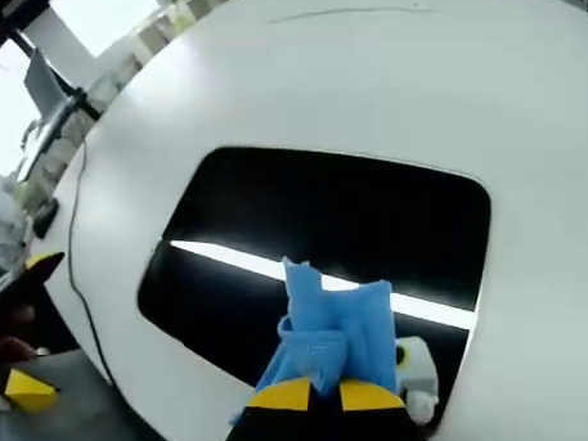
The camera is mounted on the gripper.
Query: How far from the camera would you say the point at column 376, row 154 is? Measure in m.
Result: Estimated at 0.182 meters.
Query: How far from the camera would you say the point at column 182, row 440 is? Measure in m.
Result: Estimated at 0.130 meters.
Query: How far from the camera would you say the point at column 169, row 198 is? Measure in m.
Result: Estimated at 0.242 meters.
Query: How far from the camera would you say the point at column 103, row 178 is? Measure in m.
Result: Estimated at 0.344 meters.
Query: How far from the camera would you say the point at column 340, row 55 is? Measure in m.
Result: Estimated at 0.266 meters.
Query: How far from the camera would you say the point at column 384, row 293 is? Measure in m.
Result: Estimated at 0.111 meters.
